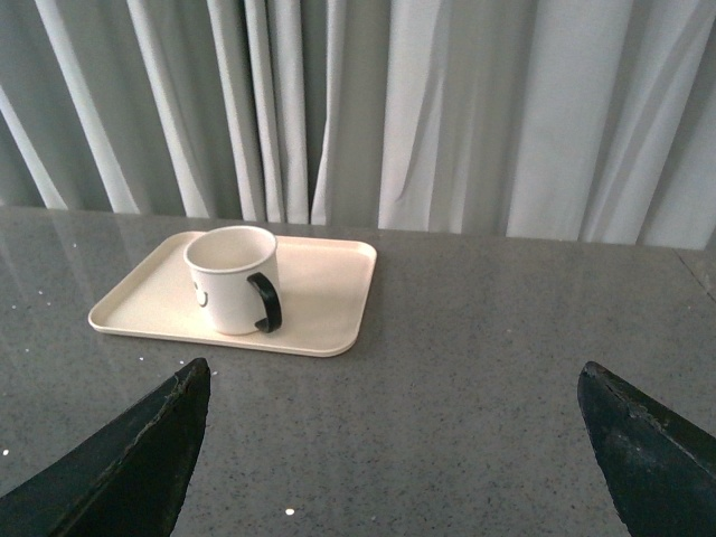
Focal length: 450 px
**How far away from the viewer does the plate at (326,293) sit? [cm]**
53.8

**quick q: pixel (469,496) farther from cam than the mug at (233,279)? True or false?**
False

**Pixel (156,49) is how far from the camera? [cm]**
58.2

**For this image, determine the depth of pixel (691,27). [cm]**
45.0

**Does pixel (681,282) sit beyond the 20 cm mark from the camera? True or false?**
True

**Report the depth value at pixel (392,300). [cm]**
52.6

